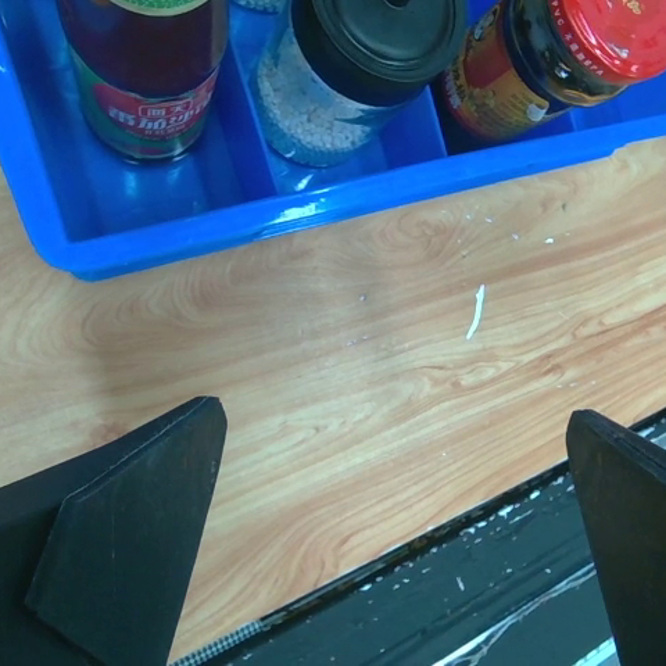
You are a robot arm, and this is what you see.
The small white scrap near (480, 297) sideways from the fingers: how far? -> Right by 0.05m
How far ahead of the fingertips, along the gripper's axis, is the red-lidded jar near (554, 54)? -> Approximately 0.15m
Is the gripper lined up with the blue bin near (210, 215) to within 0.03m? -> No
